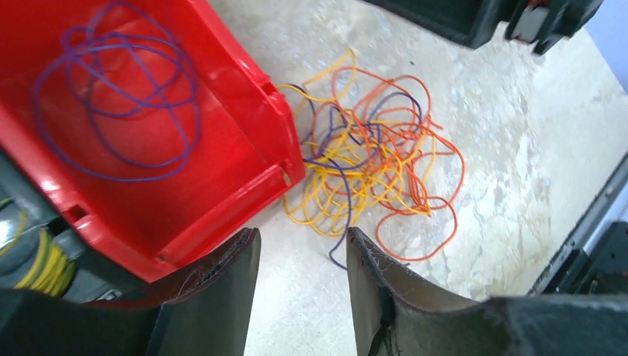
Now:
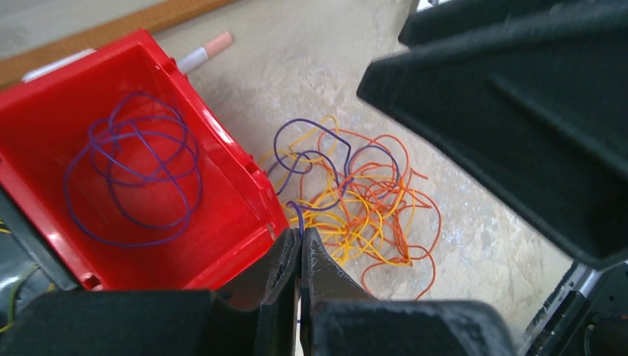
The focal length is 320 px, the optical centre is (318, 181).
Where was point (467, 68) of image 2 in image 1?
moved
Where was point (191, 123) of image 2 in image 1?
[191, 41]
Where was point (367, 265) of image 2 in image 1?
[381, 216]
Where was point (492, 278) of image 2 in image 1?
[503, 234]
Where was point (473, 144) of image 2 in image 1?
moved
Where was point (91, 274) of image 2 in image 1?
[75, 203]
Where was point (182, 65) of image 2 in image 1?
out of view
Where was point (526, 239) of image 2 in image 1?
[536, 197]
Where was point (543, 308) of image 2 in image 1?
[549, 265]
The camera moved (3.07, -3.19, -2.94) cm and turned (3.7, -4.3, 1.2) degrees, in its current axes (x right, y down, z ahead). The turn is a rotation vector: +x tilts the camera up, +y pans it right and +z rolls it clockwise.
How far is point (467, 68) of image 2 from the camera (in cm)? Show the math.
In image 1: it moved, so can't triangulate
Depth by eye ≈ 7.9 cm
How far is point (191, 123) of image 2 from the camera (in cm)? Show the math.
In image 1: (191, 41)
Lens distortion: small
Without the rotation = (191, 41) rotated by (-3.7, 4.3, -1.2) degrees = (218, 71)
Disparity in y = 71 − 123 = -52 px
Pixels from centre = 71 − 181 = -110 px
Depth = (focal length × move down − pixels from centre × move ahead) ÷ disparity = (320 × (-3.19) − (-110) × (-2.94)) ÷ (-52) = (-1020.8 − 323.4) ÷ (-52) = -1344.2 ÷ (-52) = 25.9 cm
